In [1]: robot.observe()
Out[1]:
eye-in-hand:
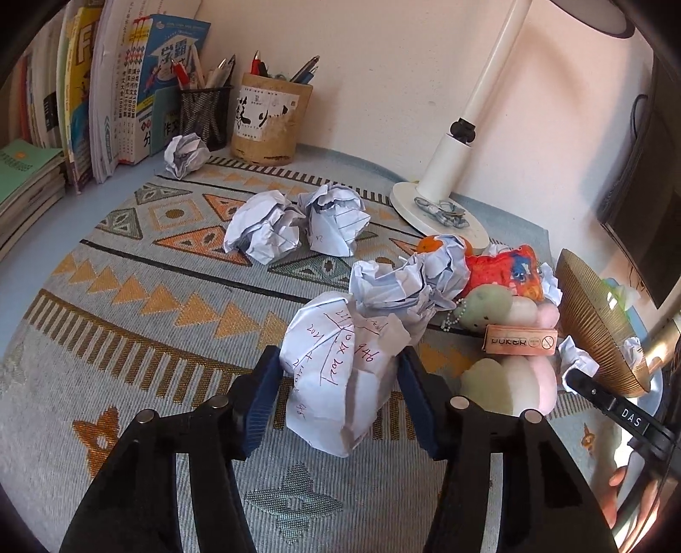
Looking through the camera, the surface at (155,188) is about 0.222 meters away.
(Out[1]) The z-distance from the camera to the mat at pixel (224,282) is 0.169 meters.
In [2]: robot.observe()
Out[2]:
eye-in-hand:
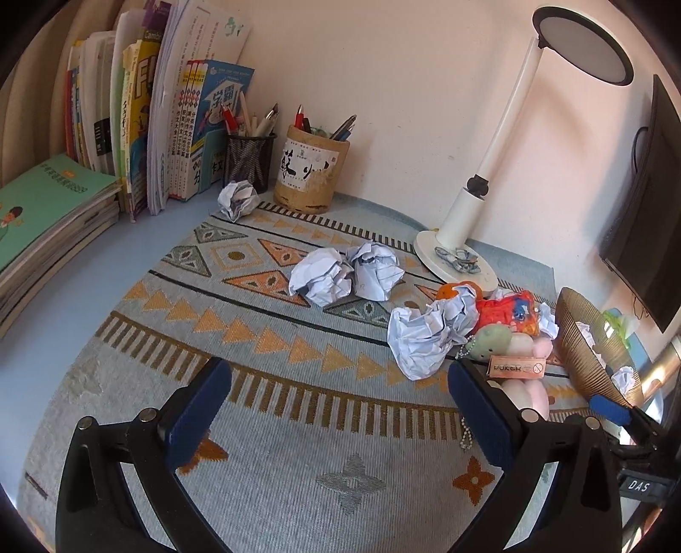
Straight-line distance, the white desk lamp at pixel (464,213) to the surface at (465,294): 0.204 meters.
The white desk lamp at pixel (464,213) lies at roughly 0.370 meters from the camera.
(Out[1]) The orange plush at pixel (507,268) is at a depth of 0.204 meters.
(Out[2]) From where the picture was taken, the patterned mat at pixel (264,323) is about 0.213 meters away.
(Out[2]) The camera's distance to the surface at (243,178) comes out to 0.379 meters.
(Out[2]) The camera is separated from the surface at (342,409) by 0.172 meters.
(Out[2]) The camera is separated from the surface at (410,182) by 0.431 meters.
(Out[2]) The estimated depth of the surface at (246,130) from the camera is 0.334 meters.
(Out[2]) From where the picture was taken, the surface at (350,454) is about 0.147 meters away.
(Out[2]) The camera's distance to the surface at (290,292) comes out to 0.233 meters.
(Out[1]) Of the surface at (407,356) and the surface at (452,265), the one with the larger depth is the surface at (452,265).
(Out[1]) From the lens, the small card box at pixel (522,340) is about 0.148 meters away.
